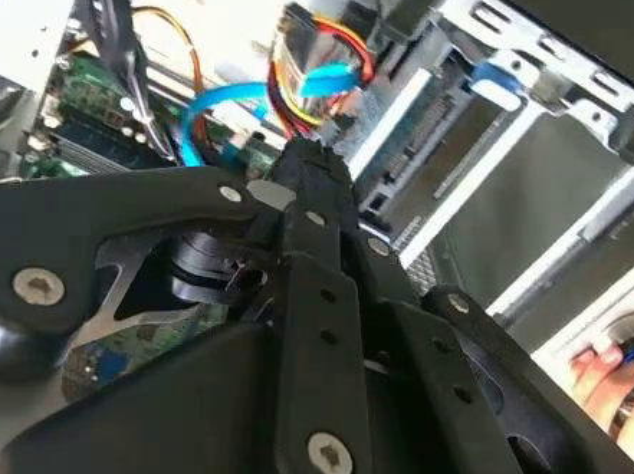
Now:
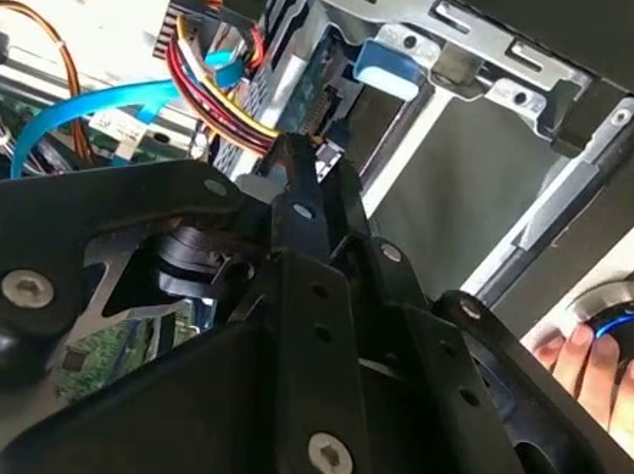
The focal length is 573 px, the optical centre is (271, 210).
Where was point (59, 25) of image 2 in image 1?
[191, 31]
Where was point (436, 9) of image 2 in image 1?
[542, 41]
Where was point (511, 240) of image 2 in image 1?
[577, 231]
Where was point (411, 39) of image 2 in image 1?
[517, 63]
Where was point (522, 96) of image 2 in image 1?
[598, 116]
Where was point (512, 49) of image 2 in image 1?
[596, 76]
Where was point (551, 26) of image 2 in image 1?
[630, 61]
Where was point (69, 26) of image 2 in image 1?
[196, 33]
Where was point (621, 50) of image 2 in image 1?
out of view
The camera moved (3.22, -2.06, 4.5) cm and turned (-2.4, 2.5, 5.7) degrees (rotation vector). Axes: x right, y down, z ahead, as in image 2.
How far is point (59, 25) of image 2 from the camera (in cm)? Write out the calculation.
Match in image 1: (191, 31)
Lens distortion: small
Without the rotation = (191, 31) rotated by (2.4, -2.5, -5.7) degrees = (145, 13)
Disparity in x = 145 − 59 = 86 px
Pixels from centre = 145 − 271 = -126 px
Depth = (focal length × move right − pixels from centre × move ahead) ÷ disparity = (573 × 3.22 − (-126) × 4.5) ÷ 86 = (1845.06 − (-567)) ÷ 86 = 2412.06 ÷ 86 = 28.0 cm
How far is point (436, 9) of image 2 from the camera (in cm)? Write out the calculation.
Match in image 1: (542, 41)
Lens distortion: small
Without the rotation = (542, 41) rotated by (2.4, -2.5, -5.7) degrees = (497, -7)
Disparity in x = 497 − 436 = 61 px
Pixels from centre = 497 − 271 = 226 px
Depth = (focal length × move right − pixels from centre × move ahead) ÷ disparity = (573 × 3.22 − 226 × 4.5) ÷ 61 = (1845.06 − 1017) ÷ 61 = 828.06 ÷ 61 = 13.6 cm
